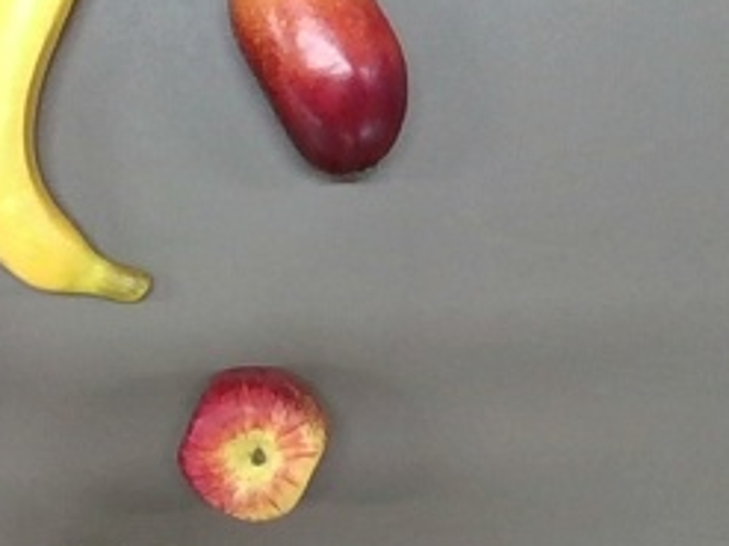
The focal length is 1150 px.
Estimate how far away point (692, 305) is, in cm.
55.6
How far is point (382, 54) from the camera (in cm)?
50.0
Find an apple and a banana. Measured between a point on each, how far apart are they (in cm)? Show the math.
Apple: at (255, 429), depth ≈ 51.4 cm
Banana: at (19, 222), depth ≈ 53.4 cm
Offset in the image plane ≈ 14.4 cm
Depth offset = 53.4 - 51.4 = 2.0 cm
Total distance = √(offset in the image plane² + depth offset²) = √(14.4² + 2.0²) = 14.5 cm
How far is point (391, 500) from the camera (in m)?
0.577
